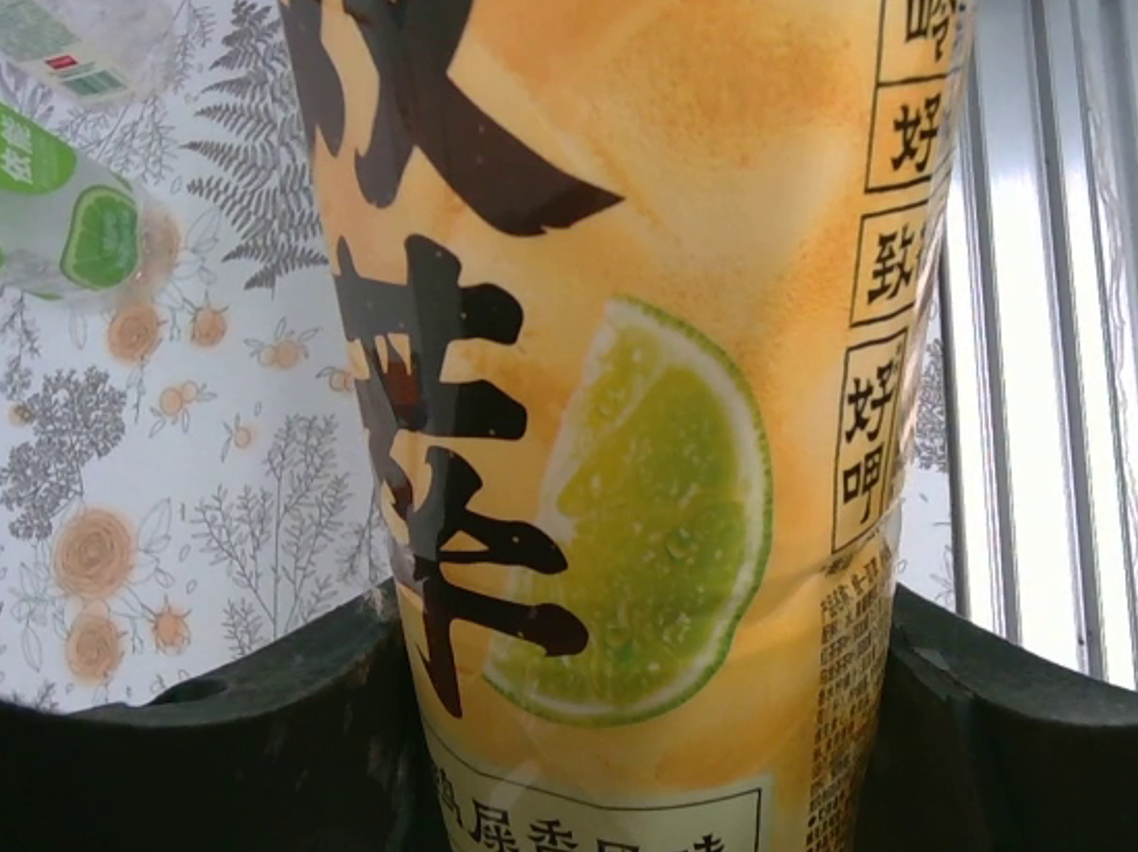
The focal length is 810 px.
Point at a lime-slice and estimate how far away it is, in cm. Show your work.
Location: (660, 479)
Endpoints: (541, 493), (763, 562)
Apparent size = √((763 − 541)² + (562 − 493)²) = 232 px
True size ≈ 1.9 cm
Depth = focal length × true size / apparent size = 810 × 1.9 / 232 = 6.6 cm
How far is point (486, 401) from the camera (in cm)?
6.2
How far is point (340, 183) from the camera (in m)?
0.062
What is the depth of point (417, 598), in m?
0.077
